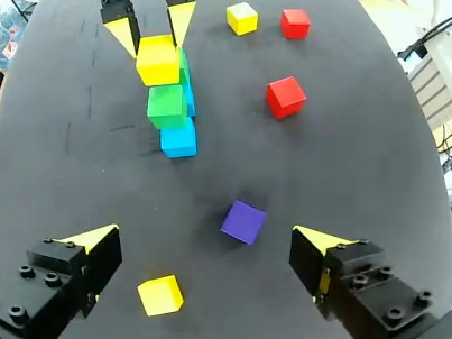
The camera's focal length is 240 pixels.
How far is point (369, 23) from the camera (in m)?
0.292
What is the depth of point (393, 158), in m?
0.220
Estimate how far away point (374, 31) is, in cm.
28.5
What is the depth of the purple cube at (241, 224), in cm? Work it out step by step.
True span: about 3.2 cm
Edges: (235, 239), (251, 205)
Span in the image = sqrt((251 - 235)^2 + (239 - 205)^2) = 38 px
Distance from the camera = focal length * true span / span in the image = 240 * 3.2 / 38 = 20.2 cm
